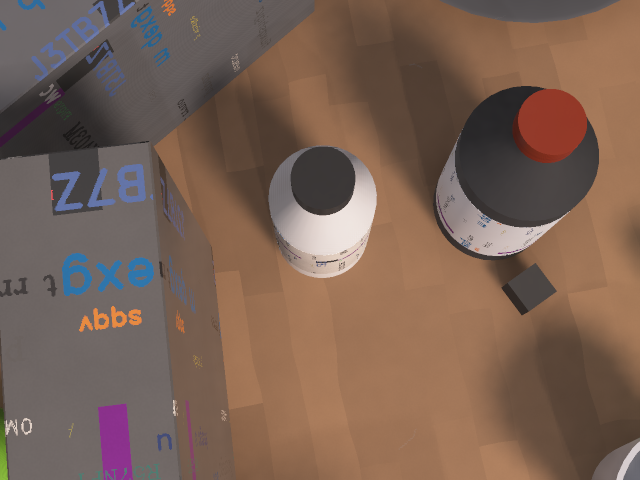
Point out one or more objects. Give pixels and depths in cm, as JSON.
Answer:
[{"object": "cube", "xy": [528, 289], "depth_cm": 55.2}]

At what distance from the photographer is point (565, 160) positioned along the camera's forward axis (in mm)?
444

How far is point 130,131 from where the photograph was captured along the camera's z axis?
542 mm

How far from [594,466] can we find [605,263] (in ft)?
0.382

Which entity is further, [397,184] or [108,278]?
[397,184]

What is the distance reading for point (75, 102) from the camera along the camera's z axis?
464mm

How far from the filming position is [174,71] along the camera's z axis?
521 millimetres

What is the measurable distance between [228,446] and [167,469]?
190 mm

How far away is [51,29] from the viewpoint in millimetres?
427

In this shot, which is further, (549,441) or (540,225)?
(549,441)

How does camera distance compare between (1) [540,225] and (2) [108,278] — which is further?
(1) [540,225]

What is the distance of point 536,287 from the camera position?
55.2cm

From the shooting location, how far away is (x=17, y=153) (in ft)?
1.517

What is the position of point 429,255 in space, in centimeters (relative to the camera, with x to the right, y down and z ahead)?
(6.4, 0.9, 57.6)

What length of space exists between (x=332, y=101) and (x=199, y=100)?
80mm

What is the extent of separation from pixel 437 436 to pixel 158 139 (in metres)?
0.237

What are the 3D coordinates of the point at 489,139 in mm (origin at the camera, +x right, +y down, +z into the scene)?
(79, -47, 457)

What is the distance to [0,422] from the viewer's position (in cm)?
50.7
